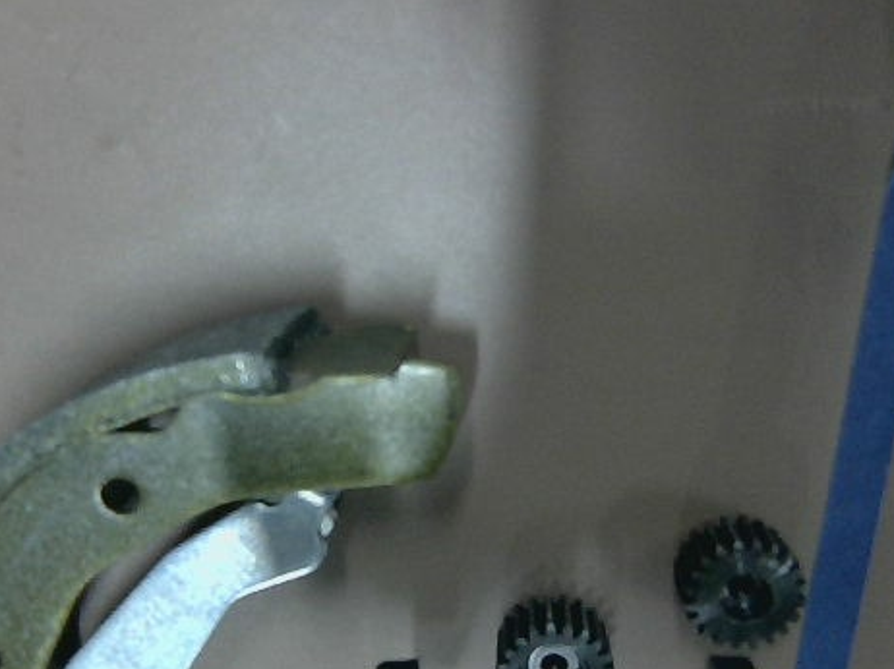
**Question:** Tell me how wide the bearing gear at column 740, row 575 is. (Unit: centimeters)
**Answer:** 2.1 cm

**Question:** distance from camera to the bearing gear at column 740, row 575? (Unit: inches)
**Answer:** 6.3 in

